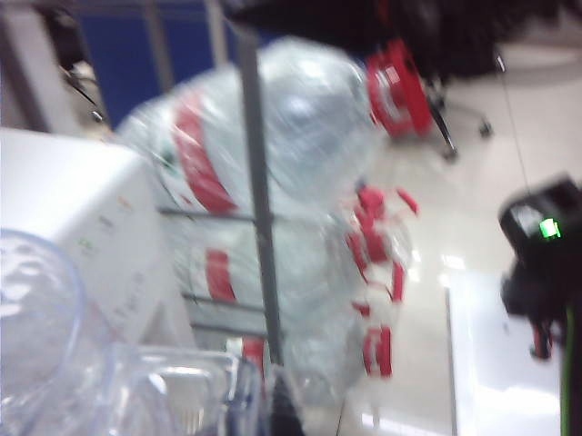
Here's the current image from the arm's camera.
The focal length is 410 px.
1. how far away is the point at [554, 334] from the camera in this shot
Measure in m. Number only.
0.414
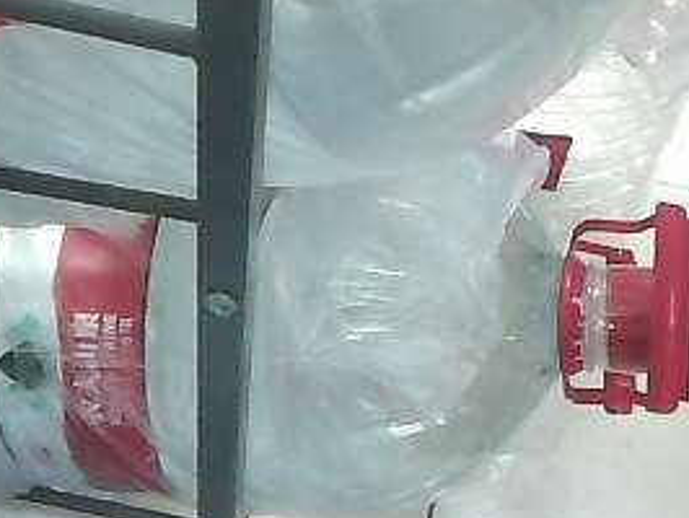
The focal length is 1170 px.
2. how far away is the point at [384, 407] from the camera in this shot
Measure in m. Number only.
0.612
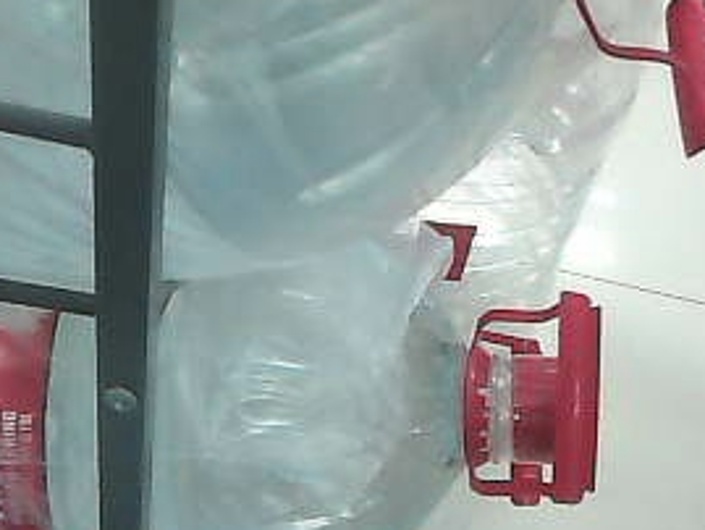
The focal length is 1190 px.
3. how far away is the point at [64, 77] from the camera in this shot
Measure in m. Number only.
0.382
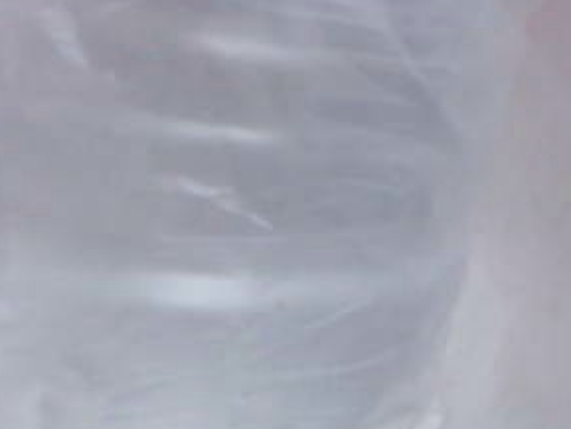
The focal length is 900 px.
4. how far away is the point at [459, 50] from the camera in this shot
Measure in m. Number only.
0.223
